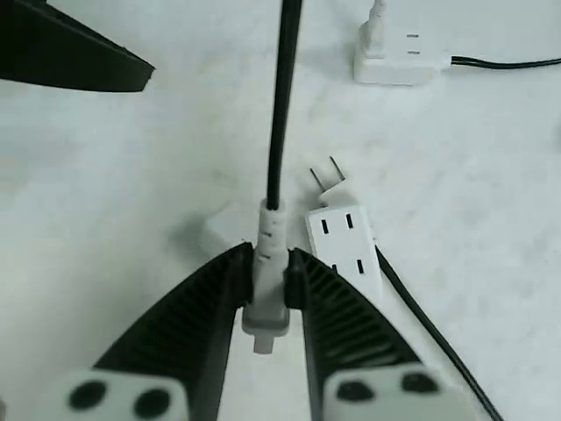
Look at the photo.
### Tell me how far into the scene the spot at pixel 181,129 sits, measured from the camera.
22.7cm.

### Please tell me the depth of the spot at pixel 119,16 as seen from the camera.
24.7cm.

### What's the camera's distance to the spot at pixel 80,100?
22.9cm.

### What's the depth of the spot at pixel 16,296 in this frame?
19.6cm.

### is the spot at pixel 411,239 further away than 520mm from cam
No.

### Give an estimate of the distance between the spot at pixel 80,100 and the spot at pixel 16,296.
11.2cm.

